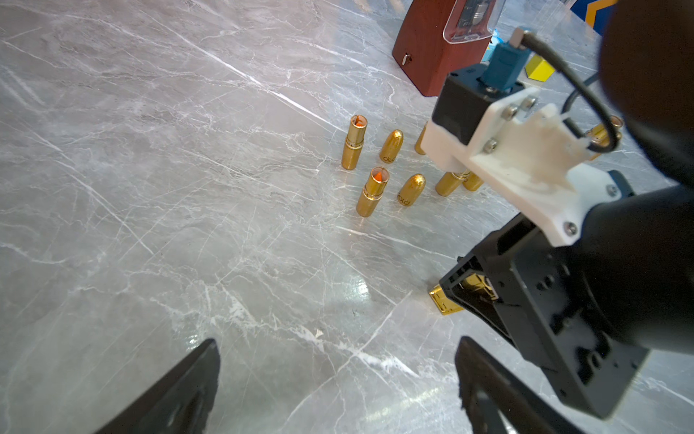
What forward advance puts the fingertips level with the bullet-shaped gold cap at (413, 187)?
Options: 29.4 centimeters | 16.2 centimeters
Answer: 16.2 centimeters
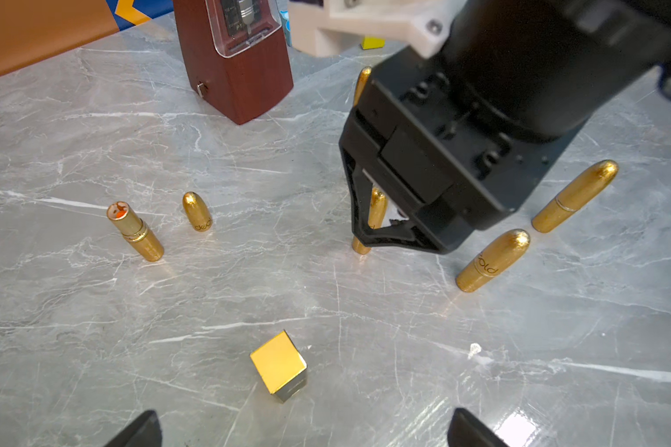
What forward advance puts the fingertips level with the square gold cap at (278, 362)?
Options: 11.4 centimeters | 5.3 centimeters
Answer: 5.3 centimeters
